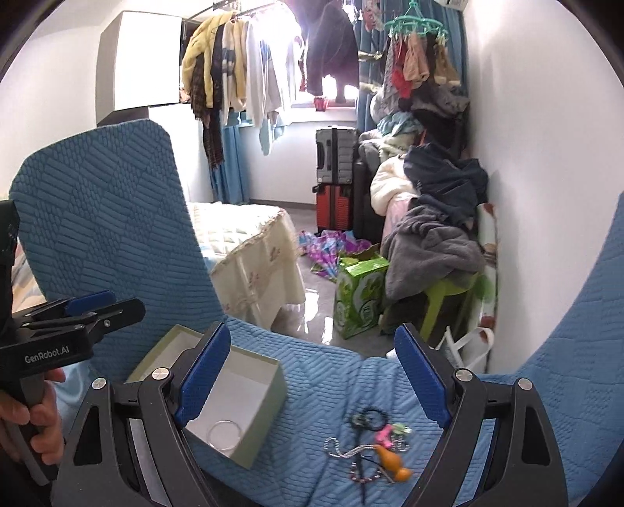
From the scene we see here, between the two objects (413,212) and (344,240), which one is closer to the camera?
(413,212)

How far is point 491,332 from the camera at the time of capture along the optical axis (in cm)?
48.6

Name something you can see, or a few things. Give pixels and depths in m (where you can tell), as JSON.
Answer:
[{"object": "clear bangle", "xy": [224, 433]}, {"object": "green carton", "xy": [359, 300], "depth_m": 0.920}, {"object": "cream-covered bed", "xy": [242, 249], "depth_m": 0.689}, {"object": "blue quilted backrest", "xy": [97, 218]}, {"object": "shallow box", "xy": [265, 421], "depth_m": 0.306}]

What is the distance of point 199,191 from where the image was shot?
234.3cm

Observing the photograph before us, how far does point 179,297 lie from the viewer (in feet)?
1.455

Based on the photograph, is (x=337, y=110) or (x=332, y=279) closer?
(x=332, y=279)

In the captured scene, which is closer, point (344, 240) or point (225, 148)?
point (344, 240)

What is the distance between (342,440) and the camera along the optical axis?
310mm

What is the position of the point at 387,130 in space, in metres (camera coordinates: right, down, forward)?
(0.497, -0.833, 1.325)

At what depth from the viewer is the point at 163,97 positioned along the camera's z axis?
1525 mm

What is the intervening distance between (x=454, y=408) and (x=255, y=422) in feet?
0.979

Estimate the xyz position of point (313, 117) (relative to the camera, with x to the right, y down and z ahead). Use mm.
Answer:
(31, -1269, 1858)

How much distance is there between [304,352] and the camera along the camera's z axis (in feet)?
1.613

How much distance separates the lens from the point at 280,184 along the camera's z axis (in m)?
2.455

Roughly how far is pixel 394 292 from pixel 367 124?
1465 millimetres

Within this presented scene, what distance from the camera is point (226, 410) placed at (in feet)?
1.200

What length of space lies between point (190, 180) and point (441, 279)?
241.9cm

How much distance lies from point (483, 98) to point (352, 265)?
3.759ft
